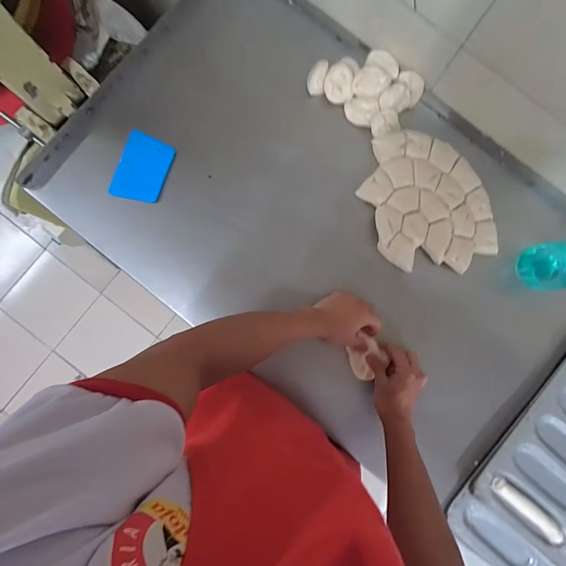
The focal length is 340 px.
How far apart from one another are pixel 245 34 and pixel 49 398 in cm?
69.9

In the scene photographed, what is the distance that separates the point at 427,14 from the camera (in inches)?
20.50

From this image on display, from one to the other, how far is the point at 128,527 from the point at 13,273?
1.73m

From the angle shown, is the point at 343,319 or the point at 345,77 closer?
the point at 343,319

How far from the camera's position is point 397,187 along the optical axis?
0.62m

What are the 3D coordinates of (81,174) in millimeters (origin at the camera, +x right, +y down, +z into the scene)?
(-366, -197, 615)

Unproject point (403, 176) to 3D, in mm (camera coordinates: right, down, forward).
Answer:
(223, -197, 625)

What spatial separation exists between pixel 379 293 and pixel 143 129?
1.750 feet

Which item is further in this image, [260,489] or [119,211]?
[119,211]

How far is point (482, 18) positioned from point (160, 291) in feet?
2.13

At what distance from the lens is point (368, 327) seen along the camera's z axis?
0.60 m

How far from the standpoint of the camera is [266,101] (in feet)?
1.94

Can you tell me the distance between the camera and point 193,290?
605 millimetres

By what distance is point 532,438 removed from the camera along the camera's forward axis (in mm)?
587

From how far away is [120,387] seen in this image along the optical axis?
24.8 centimetres

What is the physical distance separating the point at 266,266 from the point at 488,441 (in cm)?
50.6

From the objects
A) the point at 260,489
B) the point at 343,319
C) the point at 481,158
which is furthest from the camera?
the point at 481,158

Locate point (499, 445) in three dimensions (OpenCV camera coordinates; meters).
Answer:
(0.381, 0.286, 0.596)

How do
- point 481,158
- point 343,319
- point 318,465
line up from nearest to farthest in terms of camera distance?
point 318,465, point 343,319, point 481,158

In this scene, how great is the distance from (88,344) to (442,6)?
5.126 ft

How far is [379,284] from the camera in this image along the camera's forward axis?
64.2 cm

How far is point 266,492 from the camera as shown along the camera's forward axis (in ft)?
0.82
